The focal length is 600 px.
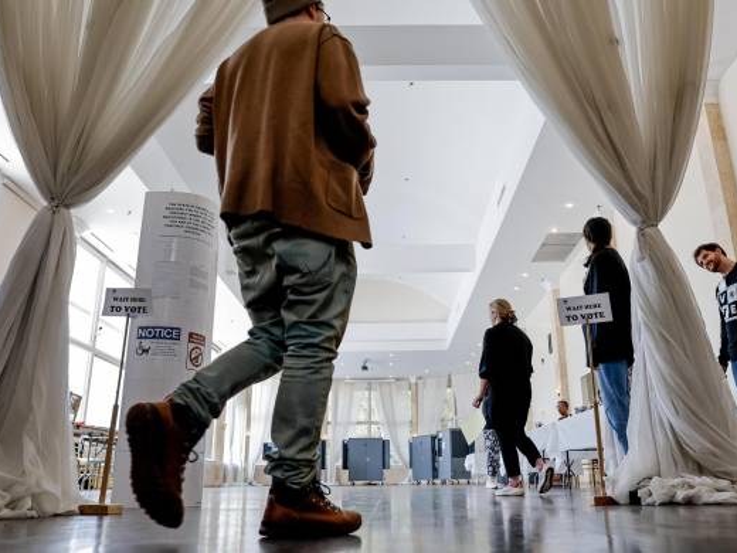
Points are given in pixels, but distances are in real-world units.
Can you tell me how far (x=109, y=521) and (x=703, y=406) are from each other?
2.19 m

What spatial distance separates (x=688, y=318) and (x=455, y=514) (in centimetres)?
128

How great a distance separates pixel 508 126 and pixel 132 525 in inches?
265

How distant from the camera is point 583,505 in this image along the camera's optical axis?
2.42m

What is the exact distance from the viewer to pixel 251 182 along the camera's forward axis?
58.9 inches

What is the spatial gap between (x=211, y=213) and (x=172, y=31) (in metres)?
0.96

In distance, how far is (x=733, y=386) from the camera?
524 cm

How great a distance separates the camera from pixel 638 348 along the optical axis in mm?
2554

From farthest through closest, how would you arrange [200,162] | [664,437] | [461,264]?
[461,264] → [200,162] → [664,437]

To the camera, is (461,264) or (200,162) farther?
(461,264)

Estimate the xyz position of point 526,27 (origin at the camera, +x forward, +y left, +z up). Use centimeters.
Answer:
(283, -75, 118)

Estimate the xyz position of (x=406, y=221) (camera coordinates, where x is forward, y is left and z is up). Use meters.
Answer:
(11.25, -0.71, 1.02)

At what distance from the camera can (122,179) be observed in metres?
7.67

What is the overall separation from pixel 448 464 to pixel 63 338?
1266 cm

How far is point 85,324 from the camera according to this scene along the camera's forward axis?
977 centimetres

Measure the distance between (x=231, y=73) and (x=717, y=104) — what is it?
5.20 meters

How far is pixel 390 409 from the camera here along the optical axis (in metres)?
20.3

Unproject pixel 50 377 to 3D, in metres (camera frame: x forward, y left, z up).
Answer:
(2.37, 1.21, -0.39)

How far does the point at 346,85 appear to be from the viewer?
60.0 inches

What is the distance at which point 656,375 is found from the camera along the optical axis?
2.43m

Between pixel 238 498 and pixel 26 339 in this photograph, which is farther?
pixel 238 498

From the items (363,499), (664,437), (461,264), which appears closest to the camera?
(664,437)

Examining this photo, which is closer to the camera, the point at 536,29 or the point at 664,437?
the point at 664,437
